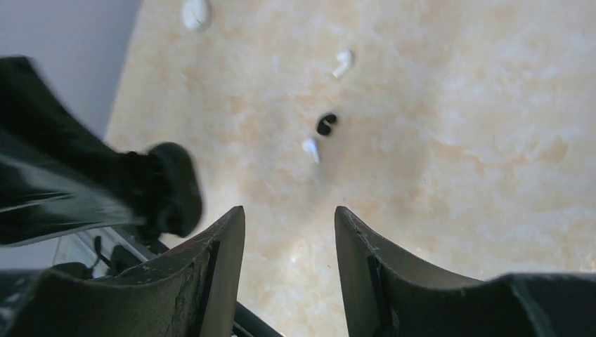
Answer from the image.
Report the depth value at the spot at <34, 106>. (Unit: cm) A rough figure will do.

Roughly 19cm from the viewpoint.

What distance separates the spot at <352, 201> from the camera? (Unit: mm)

Somewhere near 324mm.

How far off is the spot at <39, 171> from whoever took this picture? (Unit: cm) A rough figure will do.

The spot at <39, 171> sits about 16cm away.

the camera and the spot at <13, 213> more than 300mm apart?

No

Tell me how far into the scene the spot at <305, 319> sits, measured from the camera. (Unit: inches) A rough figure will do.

13in.

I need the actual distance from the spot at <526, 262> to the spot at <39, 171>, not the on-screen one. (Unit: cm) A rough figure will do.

About 34cm.

